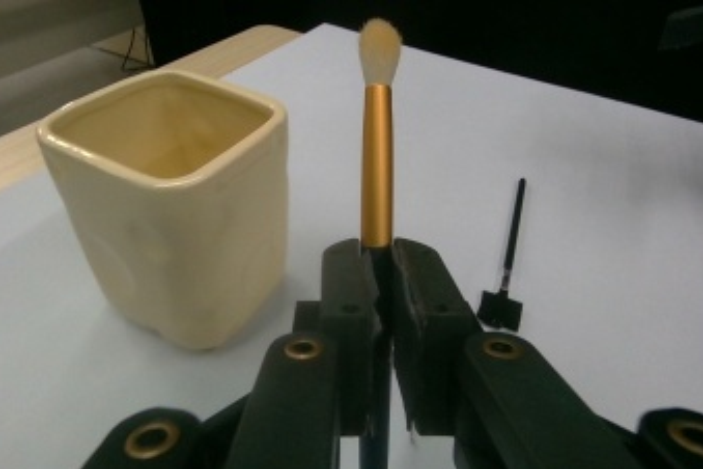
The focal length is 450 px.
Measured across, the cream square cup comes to 98 mm.
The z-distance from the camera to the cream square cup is 236 mm.
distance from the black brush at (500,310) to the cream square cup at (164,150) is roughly 209 mm
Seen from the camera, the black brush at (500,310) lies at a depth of 264 mm.
